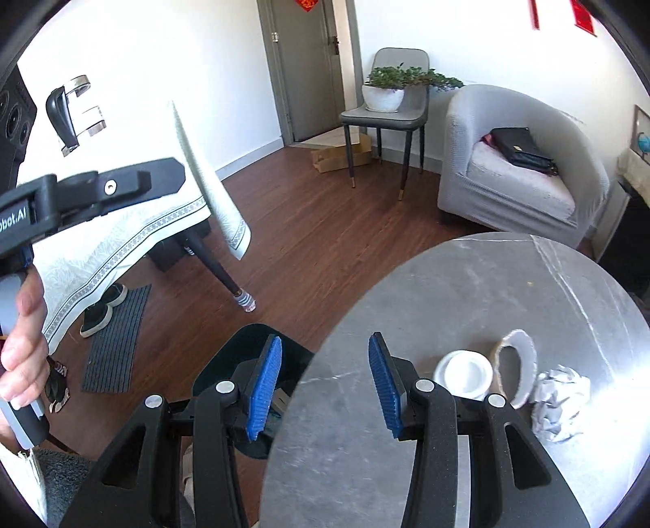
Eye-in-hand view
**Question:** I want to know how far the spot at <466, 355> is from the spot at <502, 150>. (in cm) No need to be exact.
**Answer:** 112

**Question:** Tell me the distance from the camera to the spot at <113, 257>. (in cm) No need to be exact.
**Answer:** 37

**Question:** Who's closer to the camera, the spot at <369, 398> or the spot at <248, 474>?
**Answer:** spot at <369, 398>

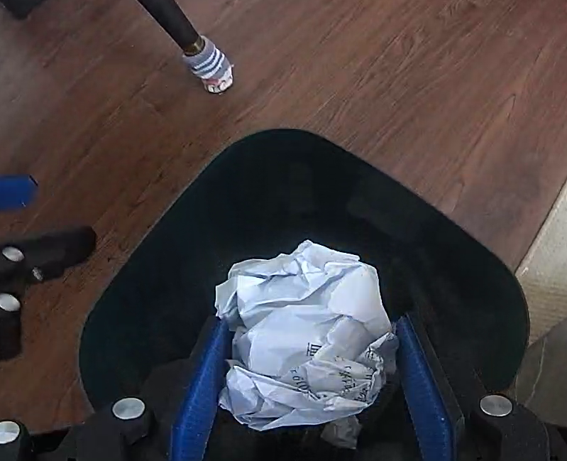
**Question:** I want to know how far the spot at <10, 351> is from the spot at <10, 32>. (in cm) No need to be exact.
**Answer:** 99

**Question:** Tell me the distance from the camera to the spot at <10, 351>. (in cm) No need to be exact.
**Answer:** 11

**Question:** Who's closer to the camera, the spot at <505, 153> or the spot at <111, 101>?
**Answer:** spot at <505, 153>

